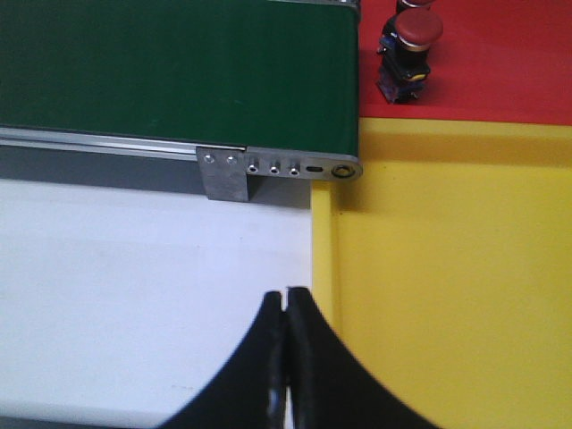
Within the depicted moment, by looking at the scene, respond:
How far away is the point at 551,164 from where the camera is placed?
0.37 m

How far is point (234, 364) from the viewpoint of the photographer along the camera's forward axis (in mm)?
79

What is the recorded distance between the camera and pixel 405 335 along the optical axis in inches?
12.09

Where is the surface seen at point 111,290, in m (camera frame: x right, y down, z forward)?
(-0.124, 0.062, 0.318)

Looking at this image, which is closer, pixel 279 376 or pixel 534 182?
pixel 279 376

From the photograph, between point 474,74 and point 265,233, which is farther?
point 474,74

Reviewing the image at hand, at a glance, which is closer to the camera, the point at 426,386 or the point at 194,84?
the point at 426,386

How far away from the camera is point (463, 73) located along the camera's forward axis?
42.9cm

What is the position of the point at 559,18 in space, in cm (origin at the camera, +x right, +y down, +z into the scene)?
(29.4, -19.8, 47.2)

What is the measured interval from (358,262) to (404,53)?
17.7 cm

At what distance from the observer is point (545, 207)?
0.36m

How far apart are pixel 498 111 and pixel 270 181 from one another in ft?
0.65

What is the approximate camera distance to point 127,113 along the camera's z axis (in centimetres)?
30.5

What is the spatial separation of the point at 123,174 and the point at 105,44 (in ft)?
0.33

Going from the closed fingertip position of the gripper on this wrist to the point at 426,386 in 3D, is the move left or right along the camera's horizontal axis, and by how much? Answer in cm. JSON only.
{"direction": "right", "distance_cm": 9.2}

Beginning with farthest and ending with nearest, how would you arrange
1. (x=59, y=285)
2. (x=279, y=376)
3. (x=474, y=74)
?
1. (x=474, y=74)
2. (x=59, y=285)
3. (x=279, y=376)

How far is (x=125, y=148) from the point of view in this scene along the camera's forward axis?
30.3 centimetres

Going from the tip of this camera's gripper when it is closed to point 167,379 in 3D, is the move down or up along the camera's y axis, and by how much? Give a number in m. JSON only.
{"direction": "down", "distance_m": 0.083}

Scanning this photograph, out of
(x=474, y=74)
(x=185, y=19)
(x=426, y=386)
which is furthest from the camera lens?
(x=474, y=74)

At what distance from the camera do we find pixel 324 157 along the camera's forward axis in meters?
0.29

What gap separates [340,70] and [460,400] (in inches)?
9.58

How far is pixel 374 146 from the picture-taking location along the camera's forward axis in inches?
14.40

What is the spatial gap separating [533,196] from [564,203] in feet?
0.08

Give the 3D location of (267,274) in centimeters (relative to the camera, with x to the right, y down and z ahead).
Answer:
(-1.2, 5.3, 32.8)

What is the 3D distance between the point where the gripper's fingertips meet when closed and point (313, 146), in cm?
19.5

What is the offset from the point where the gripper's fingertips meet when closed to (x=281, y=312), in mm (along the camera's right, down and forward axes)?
(-3, -8, -18)

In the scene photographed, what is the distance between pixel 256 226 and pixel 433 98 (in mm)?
209
